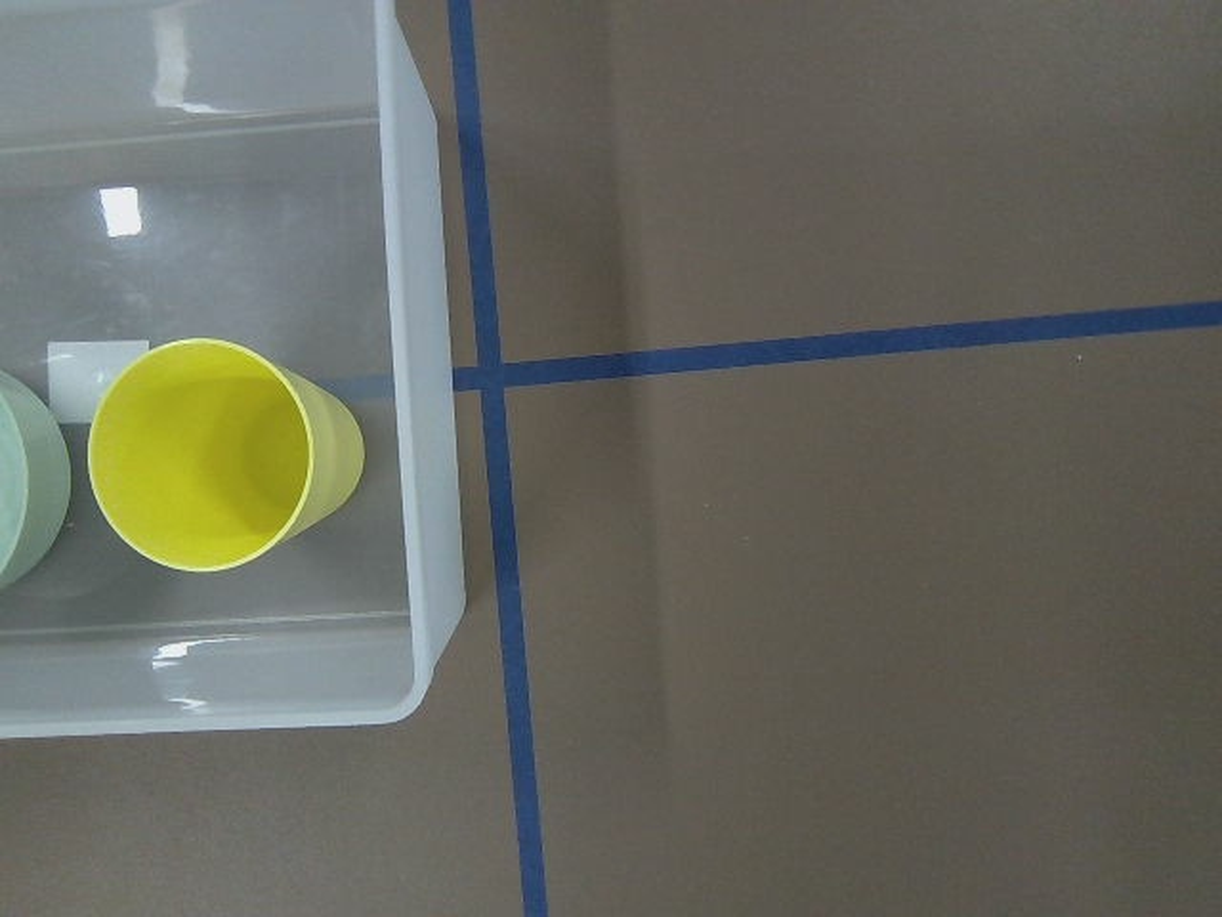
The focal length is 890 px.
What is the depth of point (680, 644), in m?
0.37
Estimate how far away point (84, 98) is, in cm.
35.4
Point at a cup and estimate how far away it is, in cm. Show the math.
Location: (201, 455)
Edge pixels: (159, 347), (275, 545)
Apparent size = sqrt((275 - 159)^2 + (545 - 347)^2) = 229 px
Actual size: about 8.6 cm
Distance = focal length * actual size / apparent size = 890 * 8.6 / 229 = 33.4 cm
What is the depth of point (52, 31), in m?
0.30
